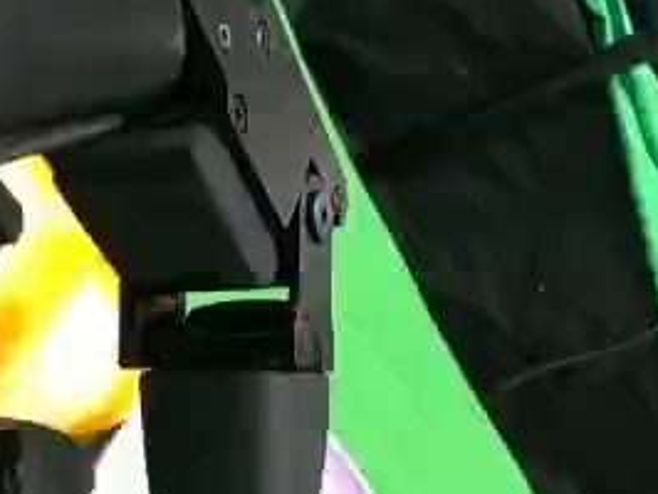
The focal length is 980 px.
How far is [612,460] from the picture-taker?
3.005 ft

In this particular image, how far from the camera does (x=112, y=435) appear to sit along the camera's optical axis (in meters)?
0.249

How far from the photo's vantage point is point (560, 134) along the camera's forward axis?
2.789ft

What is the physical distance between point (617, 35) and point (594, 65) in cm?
6.5

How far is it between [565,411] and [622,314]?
10.7 centimetres

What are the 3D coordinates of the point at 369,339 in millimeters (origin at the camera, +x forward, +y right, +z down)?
(468, 19, 45)

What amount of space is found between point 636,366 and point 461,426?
0.403 metres

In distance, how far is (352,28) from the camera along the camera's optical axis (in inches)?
34.78

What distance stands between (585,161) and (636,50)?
0.322ft

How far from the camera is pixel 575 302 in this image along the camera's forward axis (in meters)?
0.881

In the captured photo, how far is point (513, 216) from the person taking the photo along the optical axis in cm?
87.7

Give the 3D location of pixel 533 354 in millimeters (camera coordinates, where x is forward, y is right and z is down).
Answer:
(905, 182, 99)

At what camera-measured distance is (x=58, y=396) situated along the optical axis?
21.8cm

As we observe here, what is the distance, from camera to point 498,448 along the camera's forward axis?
56.6 centimetres

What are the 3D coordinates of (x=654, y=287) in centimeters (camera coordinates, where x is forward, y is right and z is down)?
(85.7, 27.0, 3.7)

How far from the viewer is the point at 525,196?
0.870 metres
